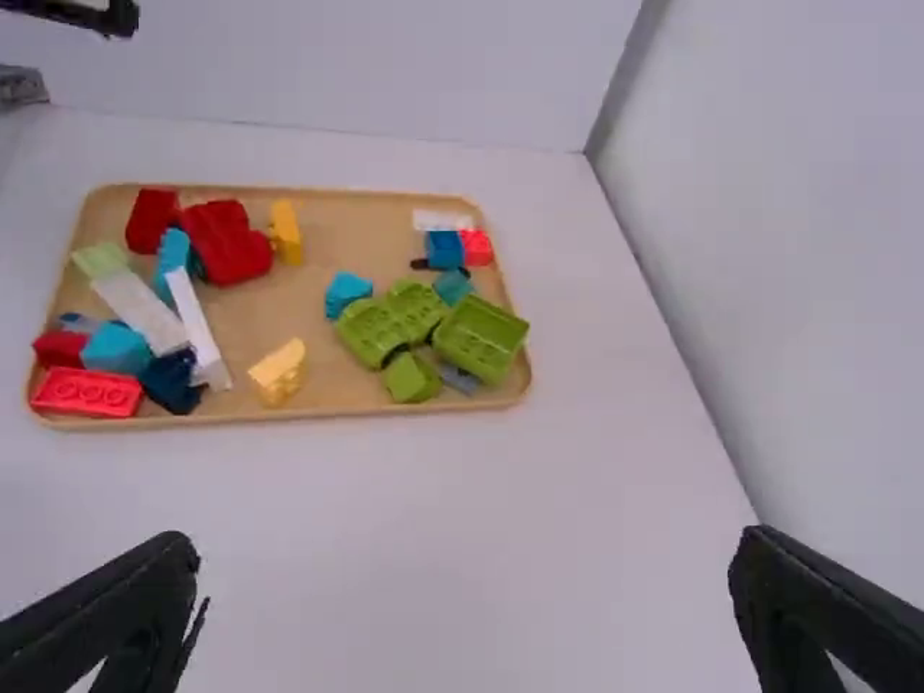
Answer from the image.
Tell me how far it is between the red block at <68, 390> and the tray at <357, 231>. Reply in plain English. About 28.5 cm.
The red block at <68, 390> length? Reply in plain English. It's about 6.7 cm long.
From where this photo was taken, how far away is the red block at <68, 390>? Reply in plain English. The depth is 39.1 cm.
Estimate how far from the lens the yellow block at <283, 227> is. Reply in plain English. The camera is 50.6 cm from the yellow block at <283, 227>.
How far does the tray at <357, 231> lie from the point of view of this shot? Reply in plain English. Roughly 56.7 cm from the viewpoint.
